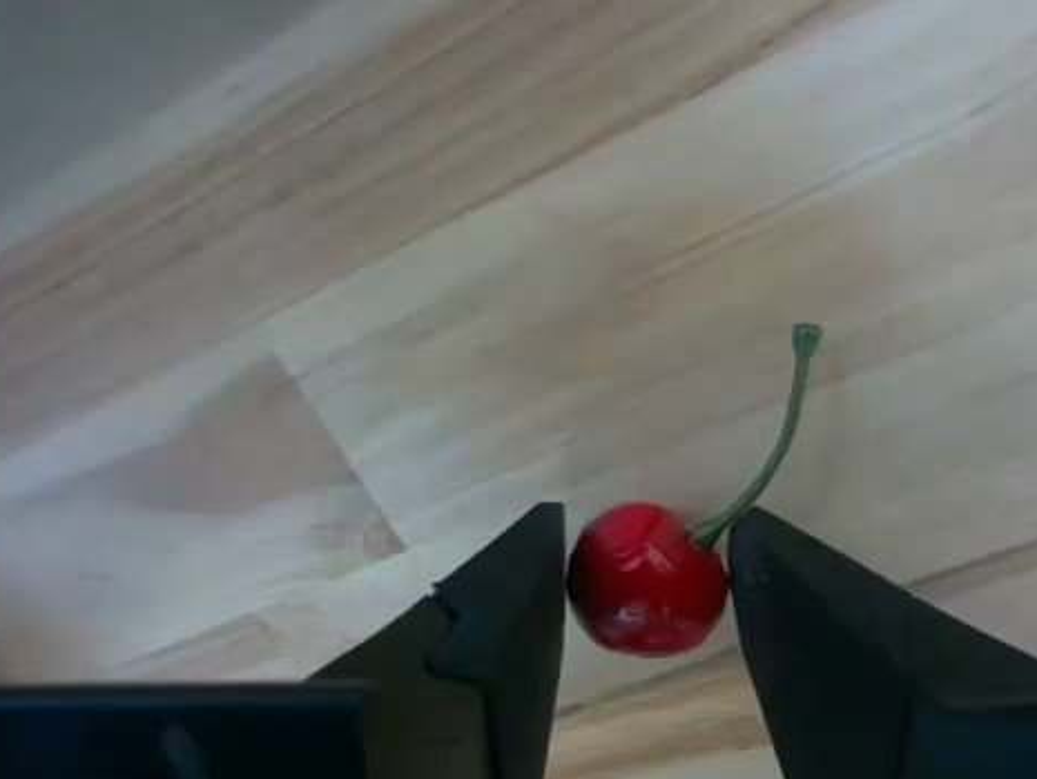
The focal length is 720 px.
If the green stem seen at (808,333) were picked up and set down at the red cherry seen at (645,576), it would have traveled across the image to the left.
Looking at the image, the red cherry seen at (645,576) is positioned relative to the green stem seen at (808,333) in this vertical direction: down.
